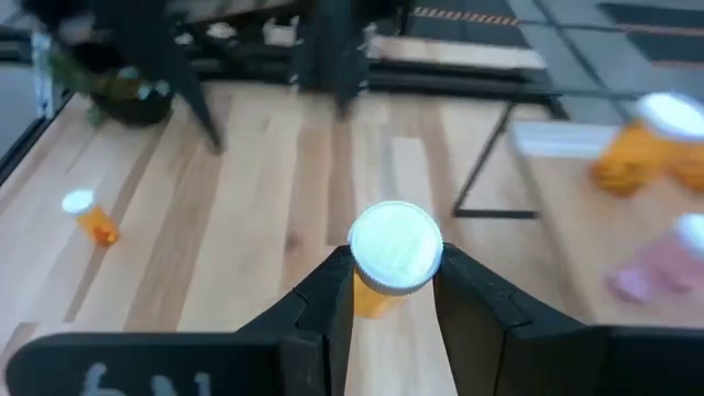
### Could you estimate how far the white cap at (397, 248) is from the camera?
The white cap at (397, 248) has a depth from the camera of 99mm.

### Could you estimate how far the point at (239, 317) is from the camera?
The point at (239, 317) has a depth from the camera of 332mm.

### Could you estimate how far the point at (609, 48) is from the camera?
The point at (609, 48) has a depth from the camera of 2630mm.

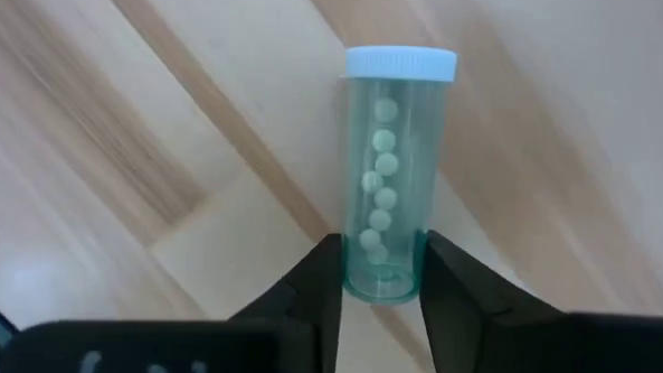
### Could you estimate how far the pale green translucent pill bottle at (391, 175) is from the camera?
The pale green translucent pill bottle at (391, 175) has a depth from the camera of 90mm.

### Could you estimate how far the point at (144, 5) is from the camera?
The point at (144, 5) has a depth from the camera of 101mm.

### Could you estimate how far the point at (617, 306) is from the camera?
The point at (617, 306) has a depth from the camera of 115mm.

